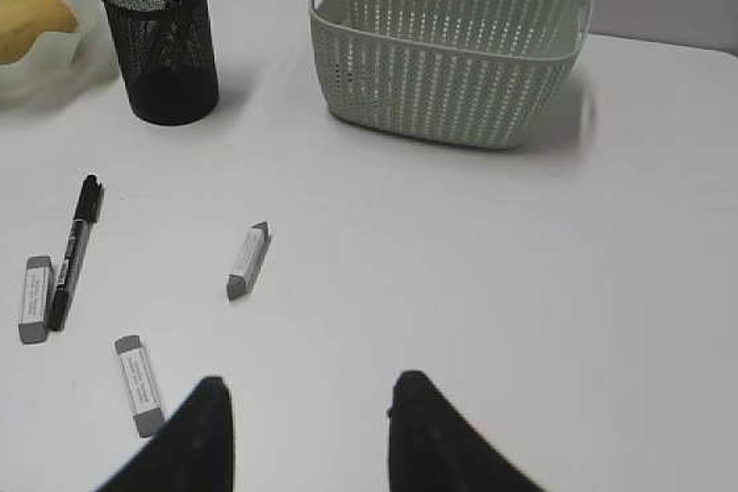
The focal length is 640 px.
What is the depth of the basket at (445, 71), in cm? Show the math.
Physical size ≈ 18.1 cm
Edges: (317, 74), (567, 74)
Apparent size = 567 - 317 = 250 px
Distance = focal length · physical size / apparent size = 640 · 18.1 / 250 = 46.3 cm
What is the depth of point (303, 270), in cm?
42.7
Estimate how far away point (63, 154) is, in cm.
49.6
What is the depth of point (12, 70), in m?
0.506
